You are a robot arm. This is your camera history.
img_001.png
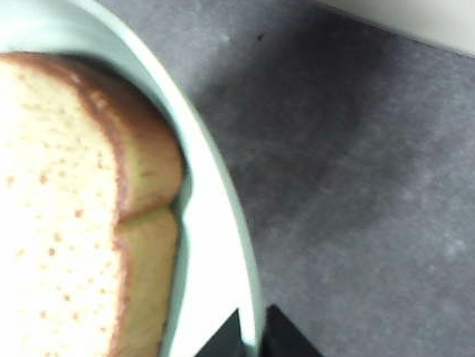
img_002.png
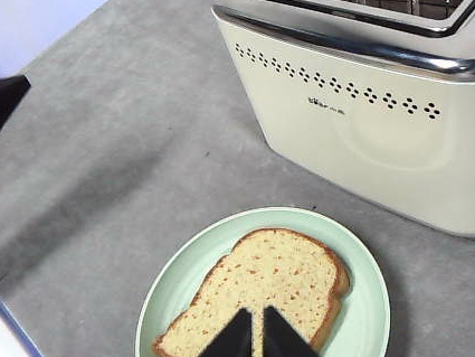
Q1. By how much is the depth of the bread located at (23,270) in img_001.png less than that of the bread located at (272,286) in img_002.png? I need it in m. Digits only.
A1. 0.251

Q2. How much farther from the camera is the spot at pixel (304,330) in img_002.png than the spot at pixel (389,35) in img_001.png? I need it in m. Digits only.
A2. 0.128

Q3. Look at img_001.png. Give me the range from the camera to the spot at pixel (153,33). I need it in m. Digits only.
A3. 0.307

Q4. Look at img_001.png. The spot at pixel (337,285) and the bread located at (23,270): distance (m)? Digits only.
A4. 0.125

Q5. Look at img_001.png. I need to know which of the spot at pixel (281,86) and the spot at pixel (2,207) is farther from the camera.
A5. spot at pixel (281,86)

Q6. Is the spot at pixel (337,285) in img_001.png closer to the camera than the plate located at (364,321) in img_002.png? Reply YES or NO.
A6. YES.

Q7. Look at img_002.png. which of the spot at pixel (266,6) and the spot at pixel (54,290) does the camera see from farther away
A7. spot at pixel (54,290)

